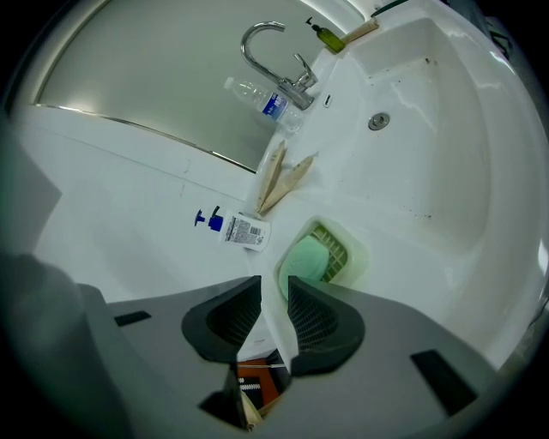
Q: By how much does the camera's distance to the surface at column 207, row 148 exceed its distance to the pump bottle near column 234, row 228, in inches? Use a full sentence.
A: Seen from the camera, the surface at column 207, row 148 lies further off than the pump bottle near column 234, row 228 by about 8.1 in.
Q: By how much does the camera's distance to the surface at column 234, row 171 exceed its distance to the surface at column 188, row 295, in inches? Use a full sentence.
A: Seen from the camera, the surface at column 234, row 171 lies further off than the surface at column 188, row 295 by about 11.9 in.
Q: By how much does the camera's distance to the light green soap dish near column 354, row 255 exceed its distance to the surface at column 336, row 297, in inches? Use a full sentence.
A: Seen from the camera, the light green soap dish near column 354, row 255 lies further off than the surface at column 336, row 297 by about 1.5 in.
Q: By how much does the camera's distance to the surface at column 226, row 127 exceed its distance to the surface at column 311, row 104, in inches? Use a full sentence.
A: Seen from the camera, the surface at column 226, row 127 lies further off than the surface at column 311, row 104 by about 6.4 in.
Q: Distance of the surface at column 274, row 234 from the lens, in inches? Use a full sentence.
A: The picture puts the surface at column 274, row 234 at a depth of 11.4 in.
